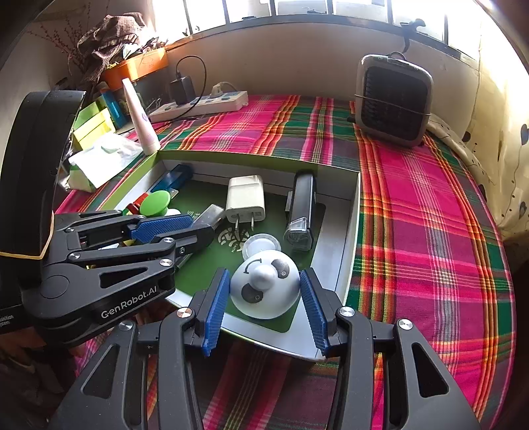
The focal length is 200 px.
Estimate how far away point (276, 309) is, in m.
0.112
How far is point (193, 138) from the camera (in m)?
0.302
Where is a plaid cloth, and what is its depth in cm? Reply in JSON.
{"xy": [430, 263], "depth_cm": 13.1}
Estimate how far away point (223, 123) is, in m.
0.337
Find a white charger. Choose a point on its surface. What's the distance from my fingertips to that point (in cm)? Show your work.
Where the fingertips would meet: pixel (264, 278), depth ≈ 12.9 cm
White charger: pixel (245, 202), depth ≈ 16.8 cm
Forward = object depth − fingertip depth = 16.8 − 12.9 = 3.9 cm
Right of the fingertips ≈ -1.6 cm
Down from the fingertips ≈ -5.3 cm
Straight-line distance = √(forward² + right² + down²) = √(3.9² + (-1.6)² + (-5.3)²) = 6.8 cm
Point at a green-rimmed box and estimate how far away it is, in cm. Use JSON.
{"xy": [287, 333], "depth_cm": 11.9}
